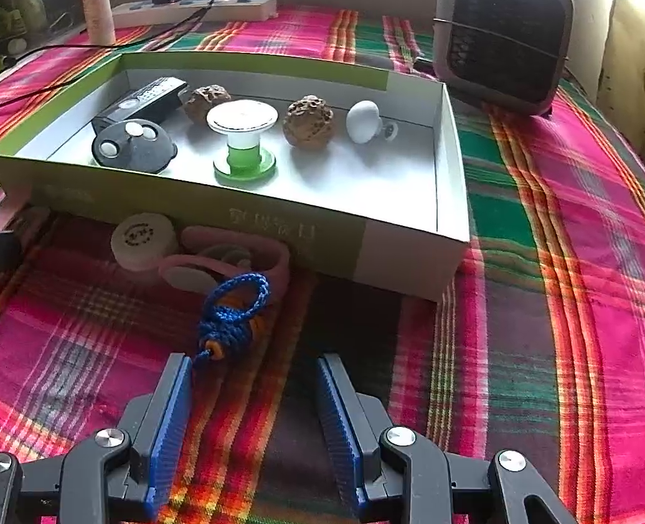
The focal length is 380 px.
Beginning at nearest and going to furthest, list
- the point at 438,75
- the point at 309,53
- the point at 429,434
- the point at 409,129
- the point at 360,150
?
the point at 429,434, the point at 360,150, the point at 409,129, the point at 438,75, the point at 309,53

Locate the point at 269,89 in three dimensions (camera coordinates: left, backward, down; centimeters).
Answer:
(3.3, -24.5, -11.9)

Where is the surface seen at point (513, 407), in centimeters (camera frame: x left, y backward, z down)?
(-7.5, -12.6, 5.4)

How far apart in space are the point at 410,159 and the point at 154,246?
15.0 centimetres

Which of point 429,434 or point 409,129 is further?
point 409,129

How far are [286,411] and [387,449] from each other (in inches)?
2.00

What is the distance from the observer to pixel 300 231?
0.139 meters

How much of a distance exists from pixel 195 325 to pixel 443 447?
0.100 meters

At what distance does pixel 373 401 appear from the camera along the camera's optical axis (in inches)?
3.70

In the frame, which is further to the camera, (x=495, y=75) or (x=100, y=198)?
(x=495, y=75)

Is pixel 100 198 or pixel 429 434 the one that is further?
pixel 100 198

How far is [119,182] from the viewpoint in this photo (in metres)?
0.139

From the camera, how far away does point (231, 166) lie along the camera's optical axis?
0.617 ft

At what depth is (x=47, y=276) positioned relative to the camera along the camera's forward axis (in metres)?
0.141

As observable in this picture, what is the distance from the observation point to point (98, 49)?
350 millimetres

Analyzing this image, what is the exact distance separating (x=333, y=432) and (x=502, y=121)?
0.281 meters

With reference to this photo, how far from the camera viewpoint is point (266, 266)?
0.145 meters

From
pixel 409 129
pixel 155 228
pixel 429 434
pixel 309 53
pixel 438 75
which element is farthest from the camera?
pixel 309 53

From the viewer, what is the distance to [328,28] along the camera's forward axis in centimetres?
40.4

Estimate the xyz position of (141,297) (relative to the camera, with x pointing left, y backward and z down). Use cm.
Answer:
(7.2, -14.1, 1.4)

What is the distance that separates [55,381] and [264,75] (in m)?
0.223

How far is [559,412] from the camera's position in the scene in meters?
0.125

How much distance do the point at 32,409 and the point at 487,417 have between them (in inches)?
6.56
